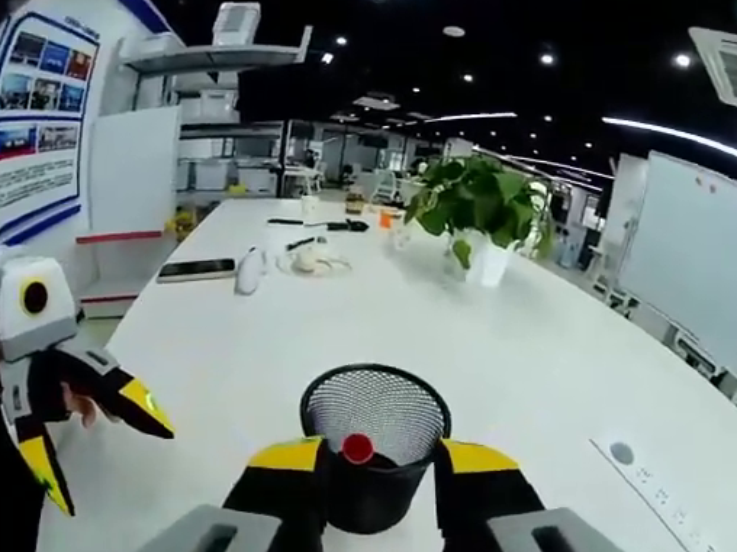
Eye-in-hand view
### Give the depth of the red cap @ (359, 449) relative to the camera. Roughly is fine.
roughly 126mm

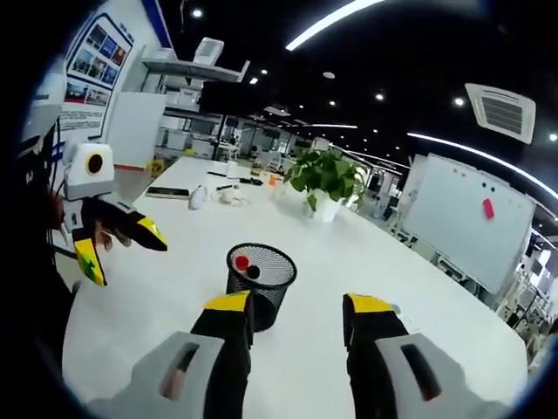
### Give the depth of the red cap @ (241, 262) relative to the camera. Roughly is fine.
roughly 179mm

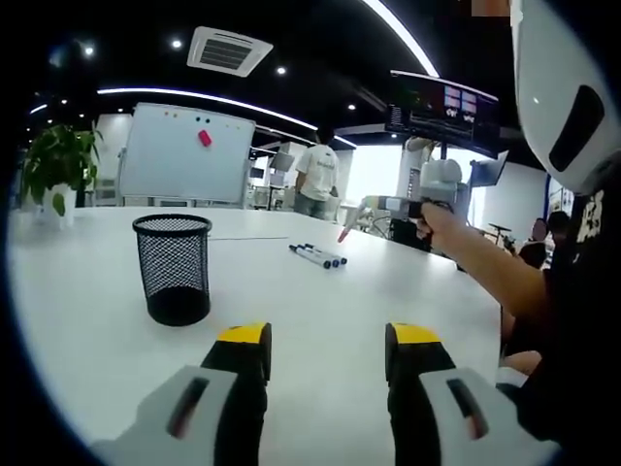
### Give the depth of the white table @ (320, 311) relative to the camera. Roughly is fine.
roughly 250mm

